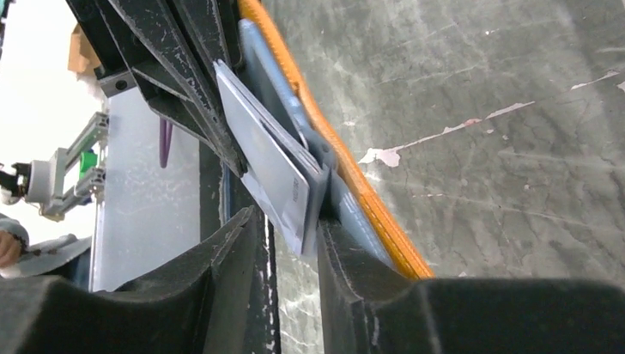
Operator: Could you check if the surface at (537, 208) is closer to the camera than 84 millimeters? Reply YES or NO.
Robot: NO
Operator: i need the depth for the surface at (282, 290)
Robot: 315 millimeters
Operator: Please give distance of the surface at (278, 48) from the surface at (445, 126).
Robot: 133 millimeters
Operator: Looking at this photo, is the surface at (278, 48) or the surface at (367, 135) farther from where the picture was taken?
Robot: the surface at (367, 135)
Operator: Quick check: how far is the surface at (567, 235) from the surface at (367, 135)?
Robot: 135 millimeters
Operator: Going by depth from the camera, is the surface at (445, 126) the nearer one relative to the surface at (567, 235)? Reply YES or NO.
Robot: NO
